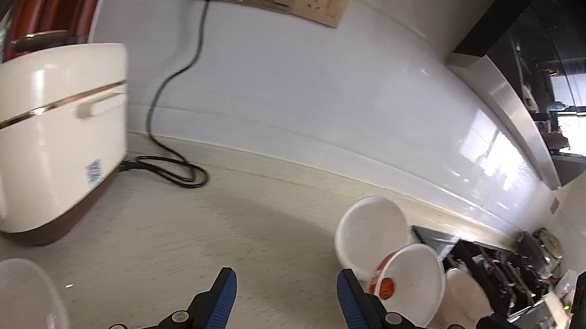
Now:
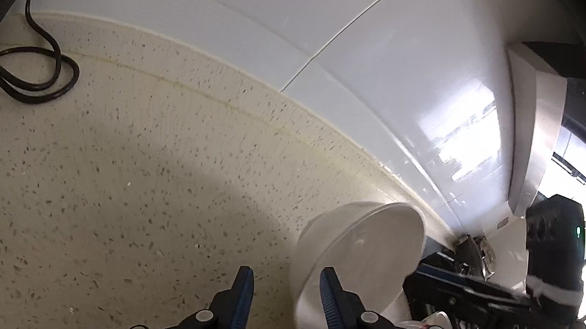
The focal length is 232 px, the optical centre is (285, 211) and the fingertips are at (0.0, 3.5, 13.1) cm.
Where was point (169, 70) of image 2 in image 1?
[257, 169]
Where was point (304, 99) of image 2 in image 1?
[336, 169]
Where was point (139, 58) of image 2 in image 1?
[239, 164]
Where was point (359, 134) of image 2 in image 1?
[383, 181]
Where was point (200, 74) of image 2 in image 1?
[274, 168]
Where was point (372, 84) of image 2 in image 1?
[387, 151]
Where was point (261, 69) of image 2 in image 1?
[304, 158]
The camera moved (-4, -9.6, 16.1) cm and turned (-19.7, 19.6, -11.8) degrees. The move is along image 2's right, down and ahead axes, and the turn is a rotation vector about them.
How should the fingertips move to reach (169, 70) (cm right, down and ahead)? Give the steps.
Match in image 1: (257, 169)
Lens distortion: too large to triangulate
Depth ≈ 17.3 cm
Right of the camera ≈ -11.3 cm
Down from the camera ≈ -13.6 cm
Offset = (right, down, depth) − fingertips = (-11.3, -13.6, 17.3) − (0.0, 3.5, 13.1) = (-11.3, -17.1, 4.2) cm
Between the fingers? no
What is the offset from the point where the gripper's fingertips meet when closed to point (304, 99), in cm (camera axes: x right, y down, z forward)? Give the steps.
Match in image 1: (336, 169)
Lens distortion: small
Corrected for the turn = (336, 169) rotated by (19.7, -19.6, 11.8) degrees = (274, 84)
Parallax in x = 274 − 304 = -30 px
Pixels from centre = 274 − 285 = -11 px
Depth = (focal length × move right − pixels from centre × move ahead) ÷ parallax = (232 × (-4) − (-11) × 16.1) ÷ (-30) = (-928 − (-177.1)) ÷ (-30) = -750.9 ÷ (-30) = 25.0 cm
Right of the camera ≈ 2.2 cm
Down from the camera ≈ -13.2 cm
Offset = (right, down, depth) − fingertips = (2.2, -13.2, 25.0) − (0.0, 3.5, 13.1) = (2.2, -16.7, 11.9) cm
Between the fingers? no
